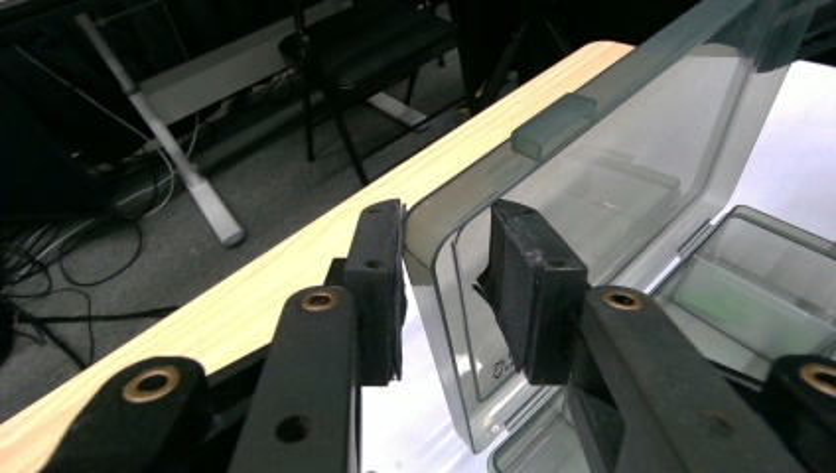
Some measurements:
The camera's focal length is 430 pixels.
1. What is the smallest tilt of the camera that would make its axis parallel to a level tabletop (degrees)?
around 42 deg
